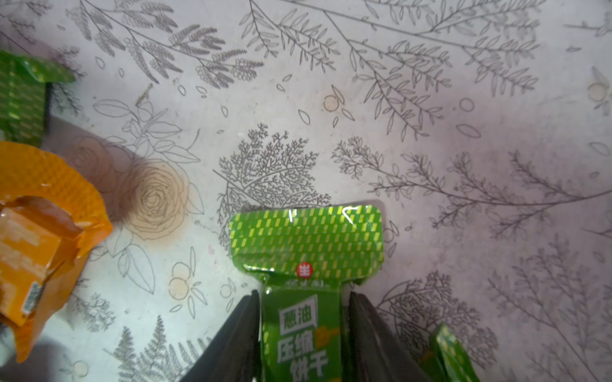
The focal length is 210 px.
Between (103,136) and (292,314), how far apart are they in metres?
0.126

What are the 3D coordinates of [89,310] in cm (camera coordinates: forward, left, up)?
(11.2, 11.0, -6.0)

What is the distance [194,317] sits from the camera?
0.108 metres

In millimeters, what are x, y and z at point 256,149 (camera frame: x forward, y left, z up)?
(107, 22, 18)

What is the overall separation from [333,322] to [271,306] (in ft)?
0.083

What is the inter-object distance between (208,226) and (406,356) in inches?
3.69

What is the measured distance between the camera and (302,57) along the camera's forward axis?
0.106 metres

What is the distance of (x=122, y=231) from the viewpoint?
4.37 inches

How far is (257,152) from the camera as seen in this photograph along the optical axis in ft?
0.351

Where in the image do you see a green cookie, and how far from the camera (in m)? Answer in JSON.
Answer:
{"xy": [306, 237], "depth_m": 0.096}

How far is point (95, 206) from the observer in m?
0.092

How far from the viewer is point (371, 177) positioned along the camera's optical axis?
0.103m

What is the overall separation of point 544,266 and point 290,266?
0.114 metres

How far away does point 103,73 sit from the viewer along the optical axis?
11.3cm

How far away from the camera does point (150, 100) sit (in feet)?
0.365
